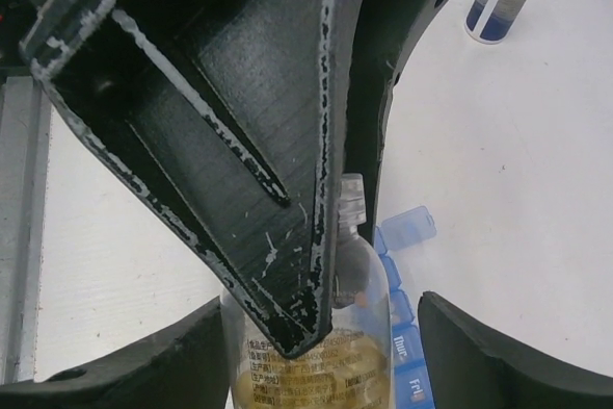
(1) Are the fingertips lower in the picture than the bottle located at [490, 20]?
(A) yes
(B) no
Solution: (A)
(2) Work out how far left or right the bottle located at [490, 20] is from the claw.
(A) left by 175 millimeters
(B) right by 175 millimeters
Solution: (B)
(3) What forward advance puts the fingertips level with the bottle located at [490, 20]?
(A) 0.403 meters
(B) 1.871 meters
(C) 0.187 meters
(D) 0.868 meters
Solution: (A)
